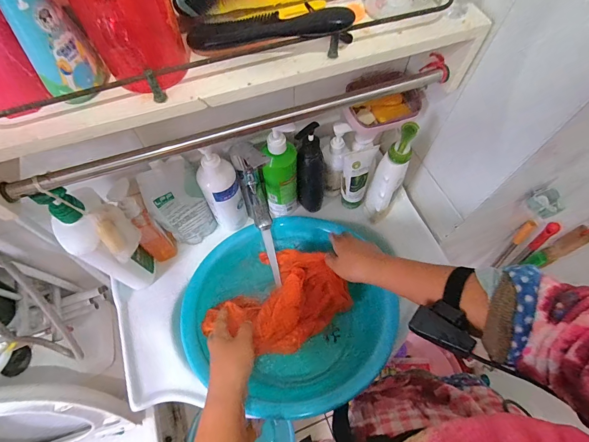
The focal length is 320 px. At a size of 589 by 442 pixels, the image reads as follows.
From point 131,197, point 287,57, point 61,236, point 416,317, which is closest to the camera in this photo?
point 287,57

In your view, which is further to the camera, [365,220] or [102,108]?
[365,220]

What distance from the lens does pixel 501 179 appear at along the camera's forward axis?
490 mm

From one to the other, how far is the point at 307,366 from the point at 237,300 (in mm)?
176

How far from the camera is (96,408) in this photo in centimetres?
79.9

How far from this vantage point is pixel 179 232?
0.606 metres

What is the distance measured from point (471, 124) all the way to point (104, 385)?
3.405ft

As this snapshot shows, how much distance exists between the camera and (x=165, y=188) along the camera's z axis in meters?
0.534

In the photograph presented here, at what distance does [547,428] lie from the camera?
0.237 m

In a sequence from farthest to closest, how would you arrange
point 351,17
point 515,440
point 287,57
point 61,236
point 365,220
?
point 365,220 > point 61,236 > point 287,57 > point 351,17 > point 515,440

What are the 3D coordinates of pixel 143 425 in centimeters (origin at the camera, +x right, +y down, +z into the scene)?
(-43.4, 58.9, 92.4)

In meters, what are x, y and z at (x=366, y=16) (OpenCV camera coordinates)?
(0.088, -0.249, 0.392)

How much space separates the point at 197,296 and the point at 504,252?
81.0 cm

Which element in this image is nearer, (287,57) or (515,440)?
(515,440)

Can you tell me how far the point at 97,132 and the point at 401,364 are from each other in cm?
138.5

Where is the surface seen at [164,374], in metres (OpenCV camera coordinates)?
(-0.232, 0.273, 0.573)

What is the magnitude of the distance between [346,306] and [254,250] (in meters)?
0.226

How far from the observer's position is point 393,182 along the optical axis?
0.569 metres

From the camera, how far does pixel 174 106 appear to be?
32.3cm

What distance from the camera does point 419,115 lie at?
22.85 inches

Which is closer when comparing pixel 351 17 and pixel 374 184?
pixel 351 17

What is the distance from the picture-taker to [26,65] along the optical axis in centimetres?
28.1

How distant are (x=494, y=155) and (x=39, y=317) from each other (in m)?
0.891
